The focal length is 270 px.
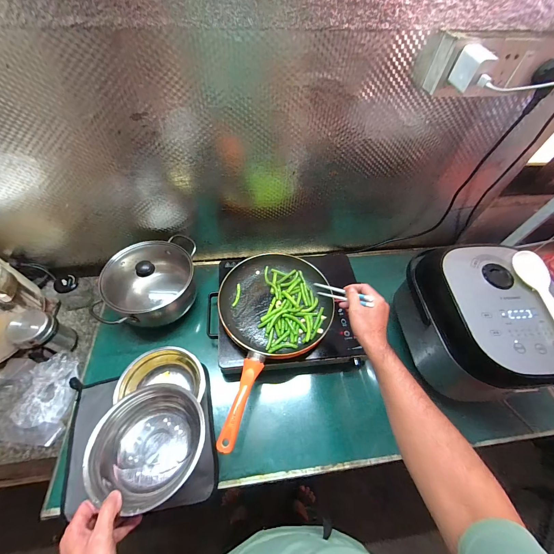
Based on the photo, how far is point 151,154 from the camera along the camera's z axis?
578mm

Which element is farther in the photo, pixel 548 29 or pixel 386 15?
pixel 548 29

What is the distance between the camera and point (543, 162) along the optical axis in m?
0.83

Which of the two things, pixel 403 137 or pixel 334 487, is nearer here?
pixel 403 137

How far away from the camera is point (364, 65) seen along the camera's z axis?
491mm

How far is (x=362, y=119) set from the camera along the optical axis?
1.879 ft

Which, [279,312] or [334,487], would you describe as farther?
[334,487]

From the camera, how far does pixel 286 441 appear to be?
596mm

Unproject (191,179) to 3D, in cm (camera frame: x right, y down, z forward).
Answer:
(-20.7, -23.6, 64.1)

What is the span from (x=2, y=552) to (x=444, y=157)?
88.46 inches

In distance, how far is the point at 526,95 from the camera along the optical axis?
22.58 inches

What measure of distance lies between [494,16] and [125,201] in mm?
824

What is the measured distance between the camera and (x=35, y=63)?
16.95 inches

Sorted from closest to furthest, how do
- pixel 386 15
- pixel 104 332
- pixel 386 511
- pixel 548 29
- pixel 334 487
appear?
pixel 386 15 < pixel 548 29 < pixel 104 332 < pixel 386 511 < pixel 334 487

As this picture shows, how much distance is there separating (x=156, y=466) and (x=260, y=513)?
1.05m

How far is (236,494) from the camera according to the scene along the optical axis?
3.915 feet

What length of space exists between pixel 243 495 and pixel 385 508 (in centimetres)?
60.8

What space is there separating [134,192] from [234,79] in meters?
0.35

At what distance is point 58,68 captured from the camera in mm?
437

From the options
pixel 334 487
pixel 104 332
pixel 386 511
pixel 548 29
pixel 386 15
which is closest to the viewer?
pixel 386 15

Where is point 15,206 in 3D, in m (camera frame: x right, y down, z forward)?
(-0.632, -0.170, 0.642)

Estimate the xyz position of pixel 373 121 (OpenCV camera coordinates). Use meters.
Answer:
(0.211, -0.339, 0.579)

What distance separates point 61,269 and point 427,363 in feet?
3.54
